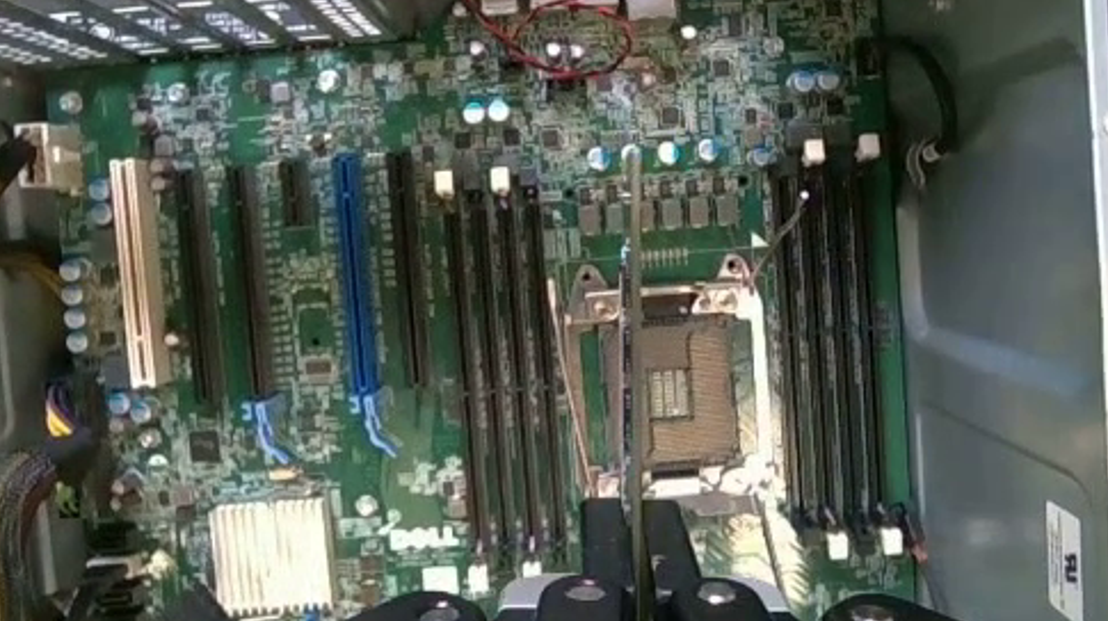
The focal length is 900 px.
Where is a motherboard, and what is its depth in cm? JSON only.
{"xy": [341, 268], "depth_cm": 34.8}
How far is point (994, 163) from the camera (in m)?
0.27
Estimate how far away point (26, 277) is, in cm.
33.8
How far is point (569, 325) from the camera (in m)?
0.35
